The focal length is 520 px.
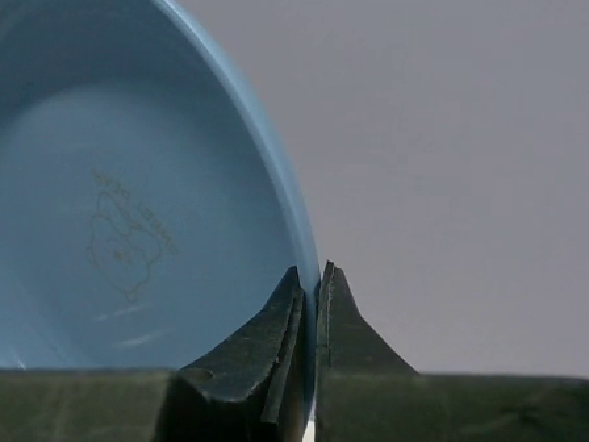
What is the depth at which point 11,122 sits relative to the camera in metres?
0.19

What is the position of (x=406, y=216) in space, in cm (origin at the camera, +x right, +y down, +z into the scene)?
(13.0, -0.5, 58.7)

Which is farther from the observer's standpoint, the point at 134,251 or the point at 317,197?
the point at 317,197

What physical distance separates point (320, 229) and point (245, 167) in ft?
1.57

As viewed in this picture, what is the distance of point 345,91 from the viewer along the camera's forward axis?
0.54 meters

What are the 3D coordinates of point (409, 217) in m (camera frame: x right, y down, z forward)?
(0.133, -0.004, 0.587)

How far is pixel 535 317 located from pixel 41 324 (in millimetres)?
557

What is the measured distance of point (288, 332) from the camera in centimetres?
9.8

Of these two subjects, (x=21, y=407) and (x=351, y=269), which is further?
(x=351, y=269)

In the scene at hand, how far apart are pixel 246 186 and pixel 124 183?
0.05 meters

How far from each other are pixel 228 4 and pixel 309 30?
9.0cm

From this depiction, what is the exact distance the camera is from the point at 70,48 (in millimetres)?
164

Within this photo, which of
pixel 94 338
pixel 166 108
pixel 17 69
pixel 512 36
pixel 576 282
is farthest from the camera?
pixel 576 282

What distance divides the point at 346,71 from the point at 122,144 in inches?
15.84

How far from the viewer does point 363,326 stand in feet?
0.32

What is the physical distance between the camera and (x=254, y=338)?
0.305 ft

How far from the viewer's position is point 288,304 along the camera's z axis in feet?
0.36

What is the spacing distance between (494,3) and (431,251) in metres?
0.28

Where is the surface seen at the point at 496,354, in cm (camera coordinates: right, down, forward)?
(25.6, 16.9, 63.7)

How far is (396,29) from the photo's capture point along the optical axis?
0.50m

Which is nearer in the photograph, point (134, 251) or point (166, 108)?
point (166, 108)

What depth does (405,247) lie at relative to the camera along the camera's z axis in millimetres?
604

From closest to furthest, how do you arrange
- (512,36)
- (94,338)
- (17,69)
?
(17,69) < (94,338) < (512,36)
